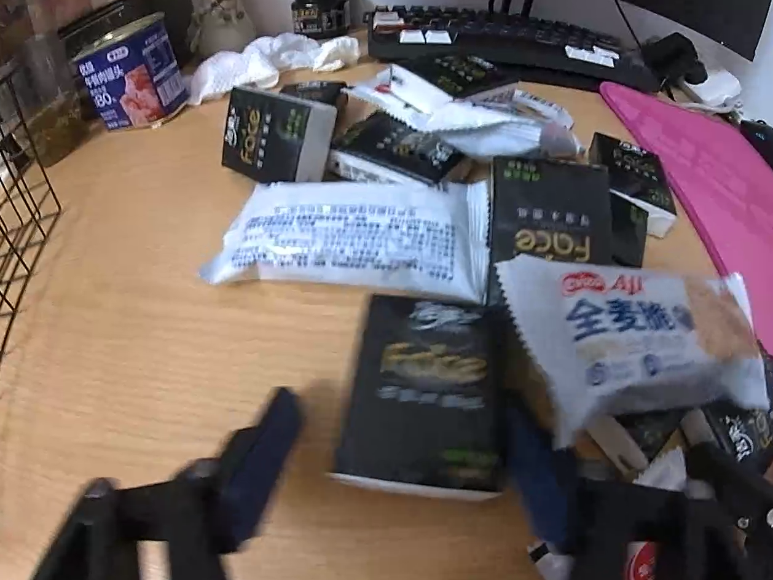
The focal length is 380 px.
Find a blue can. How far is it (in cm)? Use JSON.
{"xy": [130, 72], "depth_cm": 19.8}
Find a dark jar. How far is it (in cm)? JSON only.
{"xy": [322, 8], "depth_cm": 31.4}
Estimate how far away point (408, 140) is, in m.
0.18
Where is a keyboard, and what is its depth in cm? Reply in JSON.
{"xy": [537, 50], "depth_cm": 28.2}
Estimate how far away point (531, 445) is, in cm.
8.5
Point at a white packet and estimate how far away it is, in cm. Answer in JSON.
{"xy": [417, 239], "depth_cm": 13.4}
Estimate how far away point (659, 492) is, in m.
0.06
